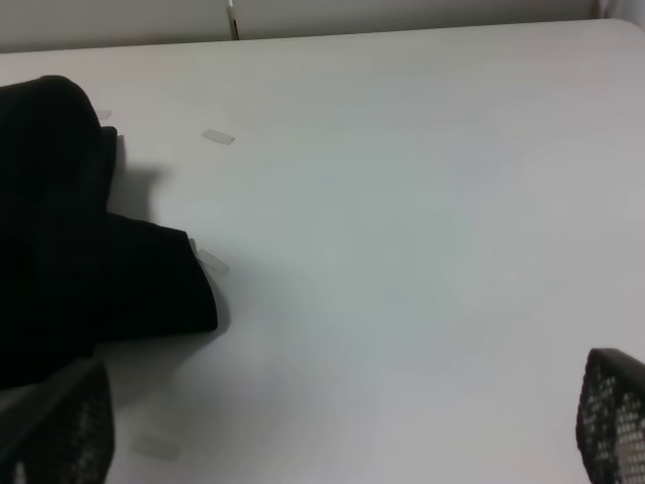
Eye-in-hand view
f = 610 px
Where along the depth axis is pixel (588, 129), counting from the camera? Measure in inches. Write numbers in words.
Twenty-two inches
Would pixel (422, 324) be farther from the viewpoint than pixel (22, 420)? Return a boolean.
True
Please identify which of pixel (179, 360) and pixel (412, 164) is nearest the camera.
Pixel (179, 360)
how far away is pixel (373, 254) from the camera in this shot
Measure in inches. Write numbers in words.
Nineteen inches
